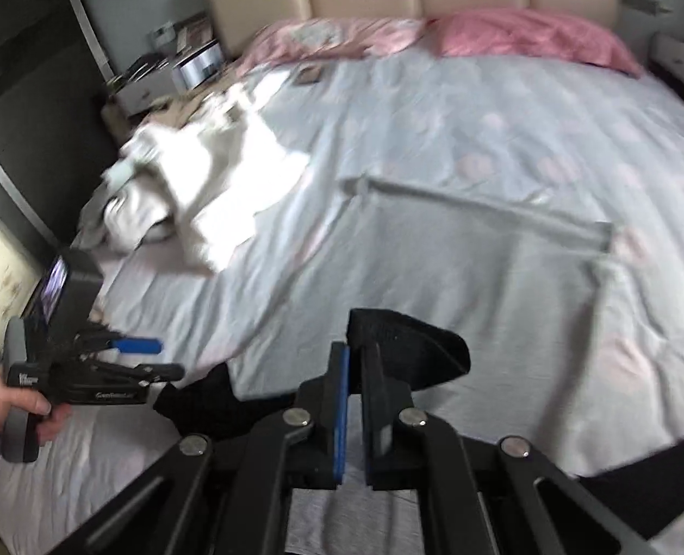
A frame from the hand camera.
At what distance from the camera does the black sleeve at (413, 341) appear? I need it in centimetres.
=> About 15.9 centimetres
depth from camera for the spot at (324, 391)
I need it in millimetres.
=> About 95 millimetres
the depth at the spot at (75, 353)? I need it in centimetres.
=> About 21.3 centimetres
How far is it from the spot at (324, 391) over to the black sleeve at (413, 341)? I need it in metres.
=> About 0.075 metres
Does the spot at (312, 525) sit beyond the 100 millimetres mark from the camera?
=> Yes
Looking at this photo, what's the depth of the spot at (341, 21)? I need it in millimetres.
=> About 1041 millimetres
